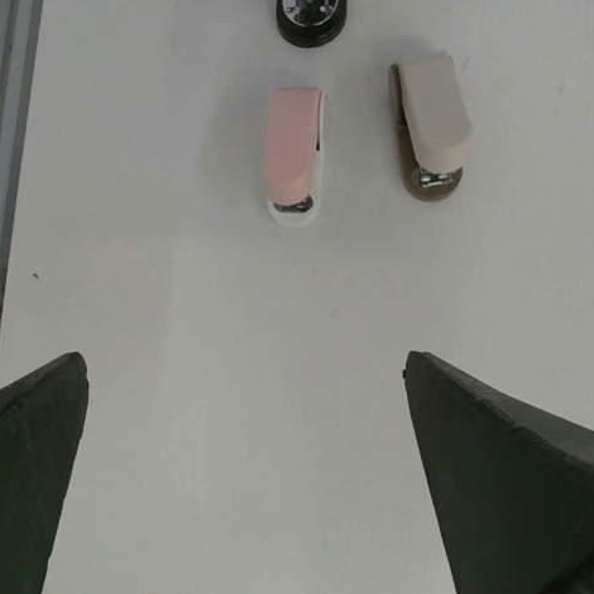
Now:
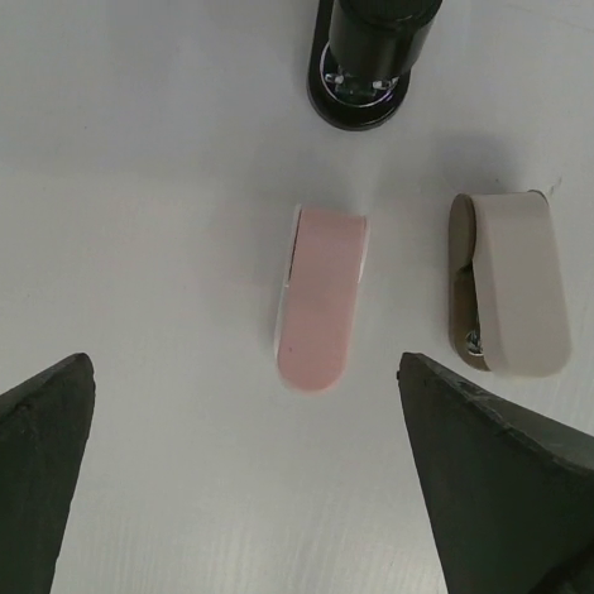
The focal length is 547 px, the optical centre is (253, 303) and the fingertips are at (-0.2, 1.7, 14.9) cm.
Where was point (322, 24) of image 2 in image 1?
out of view
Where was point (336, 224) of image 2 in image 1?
[297, 94]
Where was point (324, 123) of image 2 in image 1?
[289, 45]
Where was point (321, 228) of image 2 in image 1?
[287, 94]
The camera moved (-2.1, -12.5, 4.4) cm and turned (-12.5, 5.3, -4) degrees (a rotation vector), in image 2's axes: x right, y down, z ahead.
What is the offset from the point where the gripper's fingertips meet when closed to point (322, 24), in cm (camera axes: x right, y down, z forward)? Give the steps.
In image 1: out of view, so can't triangulate
Depth ≈ 19.5 cm
Right of the camera = (x - centre x) · depth / focal length = (322 - 253) · 19.5 / 547 = 2.5 cm
Down from the camera = (y - centre y) · depth / focal length = (24 - 303) · 19.5 / 547 = -9.9 cm
Offset = (right, down, depth) - fingertips = (2.5, -9.9, 19.5) - (-0.2, 1.7, 14.9) = (2.7, -11.6, 4.6) cm
Is that point where the fingertips would close? no
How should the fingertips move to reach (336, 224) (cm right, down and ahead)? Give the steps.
In image 1: (297, 94)
Lens distortion: small
Corrected for the turn = (297, 94) rotated by (12.5, -5.3, 4) degrees = (269, -54)
Disparity in y = -54 - 224 = -278 px
Pixels from centre = -54 - 303 = -357 px
Depth = (focal length · move down - pixels from centre · move ahead) / disparity = (547 · (-12.5) - (-357) · 4.4) / (-278) = (-6837.5 - (-1570.8)) / (-278) = -5266.7 / (-278) = 18.9 cm
Right of the camera = (x - centre x) · depth / focal length = (336 - 253) · 18.9 / 547 = 2.9 cm
Down from the camera = (y - centre y) · depth / focal length = (224 - 303) · 18.9 / 547 = -2.7 cm
Offset = (right, down, depth) - fingertips = (2.9, -2.7, 18.9) - (-0.2, 1.7, 14.9) = (3.1, -4.4, 4.0) cm
Is that point where the fingertips would close? no
